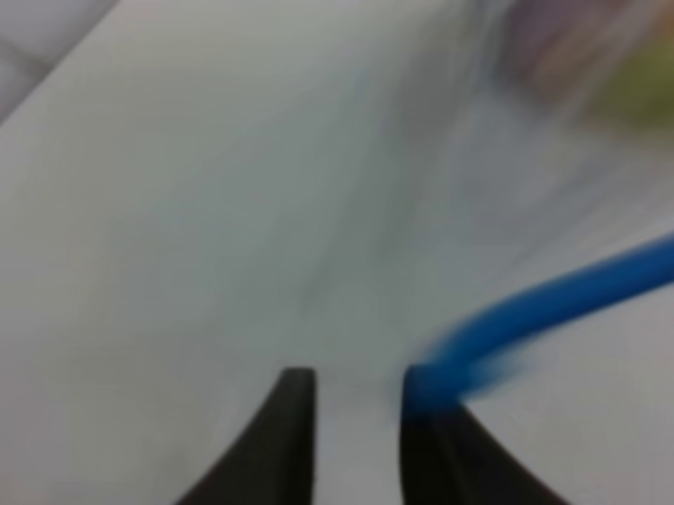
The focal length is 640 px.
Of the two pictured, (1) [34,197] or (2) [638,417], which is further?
(1) [34,197]

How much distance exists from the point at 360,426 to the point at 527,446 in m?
0.056

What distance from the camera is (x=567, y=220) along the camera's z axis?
0.222 m

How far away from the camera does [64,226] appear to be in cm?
30.5

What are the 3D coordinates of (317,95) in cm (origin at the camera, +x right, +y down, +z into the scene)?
(-0.8, -6.4, 26.7)

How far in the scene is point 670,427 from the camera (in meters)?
0.198

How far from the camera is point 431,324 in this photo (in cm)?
22.9

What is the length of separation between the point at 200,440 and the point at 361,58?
16.6 centimetres

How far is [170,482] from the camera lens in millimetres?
255

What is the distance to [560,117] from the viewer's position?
230 mm

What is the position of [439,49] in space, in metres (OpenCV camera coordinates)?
(0.041, -0.078, 0.253)

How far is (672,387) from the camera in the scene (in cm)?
20.0

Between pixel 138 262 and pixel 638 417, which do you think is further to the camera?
pixel 138 262

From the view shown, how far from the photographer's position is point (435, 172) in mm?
243

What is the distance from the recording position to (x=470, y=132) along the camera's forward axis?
0.242m

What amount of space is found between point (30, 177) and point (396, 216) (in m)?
0.193

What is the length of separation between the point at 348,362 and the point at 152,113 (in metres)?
0.151

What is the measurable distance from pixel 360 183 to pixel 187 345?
0.097 metres

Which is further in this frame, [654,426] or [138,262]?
[138,262]

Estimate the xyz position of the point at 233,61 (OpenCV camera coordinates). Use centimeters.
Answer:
(-4.6, -8.3, 28.7)

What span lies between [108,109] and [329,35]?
11.5cm
